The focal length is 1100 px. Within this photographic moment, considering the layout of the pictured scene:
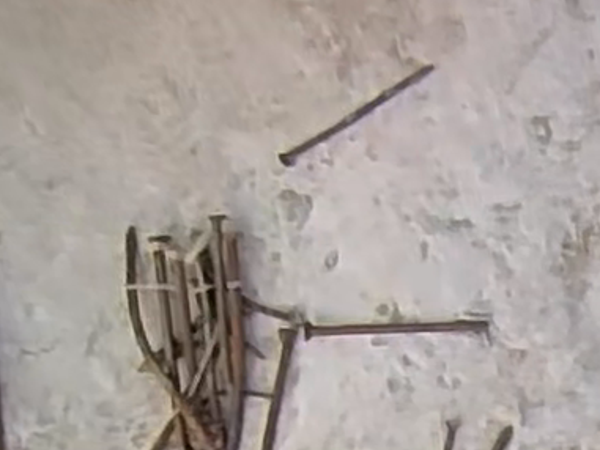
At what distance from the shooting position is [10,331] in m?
0.501

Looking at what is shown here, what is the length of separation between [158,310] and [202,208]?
0.046 meters

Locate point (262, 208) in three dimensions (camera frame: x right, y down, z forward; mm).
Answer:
(-14, -6, 476)

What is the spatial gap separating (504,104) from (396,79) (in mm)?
46

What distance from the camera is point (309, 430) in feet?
1.508

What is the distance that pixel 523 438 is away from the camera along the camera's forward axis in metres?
0.436

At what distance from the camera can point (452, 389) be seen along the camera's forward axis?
0.445m

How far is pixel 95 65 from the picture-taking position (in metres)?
0.503

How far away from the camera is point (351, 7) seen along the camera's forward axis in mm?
474

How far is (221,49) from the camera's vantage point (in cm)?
48.7

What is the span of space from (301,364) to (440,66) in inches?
5.33

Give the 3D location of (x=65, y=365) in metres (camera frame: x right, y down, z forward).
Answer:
(-0.096, 0.061, 0.493)

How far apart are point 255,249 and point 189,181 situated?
4.1 cm

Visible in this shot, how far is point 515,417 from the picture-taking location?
437 millimetres

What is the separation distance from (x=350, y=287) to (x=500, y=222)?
2.65 inches

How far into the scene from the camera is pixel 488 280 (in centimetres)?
44.4

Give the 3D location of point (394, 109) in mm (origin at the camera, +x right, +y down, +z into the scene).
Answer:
(39, -47, 461)
